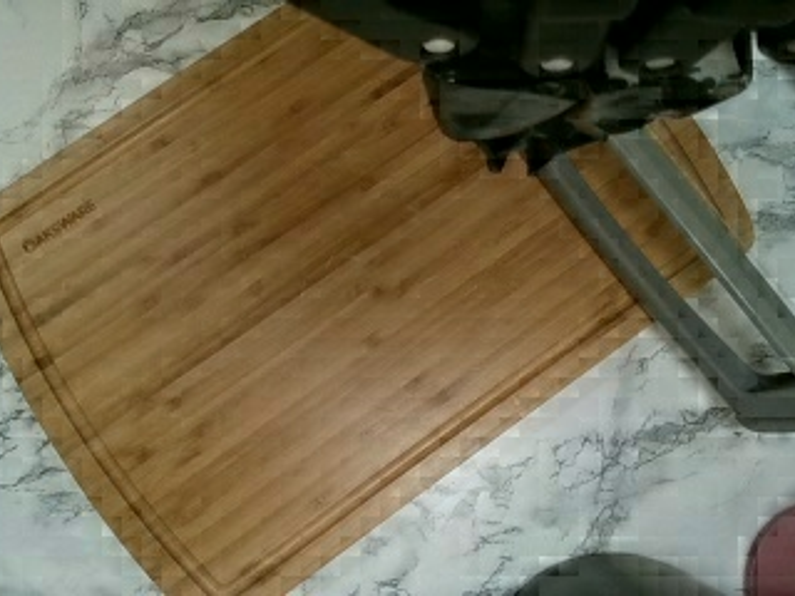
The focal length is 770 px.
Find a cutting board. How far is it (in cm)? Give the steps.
Position in the image: (316, 299)
Opposite edges: (139, 101), (425, 485)
Size in pixels = √((425 - 139)² + (485 - 101)²) = 479 px
Physical size ≈ 29.6 cm
Depth = focal length · physical size / size in pixels = 770 · 29.6 / 479 = 47.6 cm
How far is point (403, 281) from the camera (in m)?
0.46
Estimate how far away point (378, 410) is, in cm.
44.7
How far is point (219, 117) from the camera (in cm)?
48.1
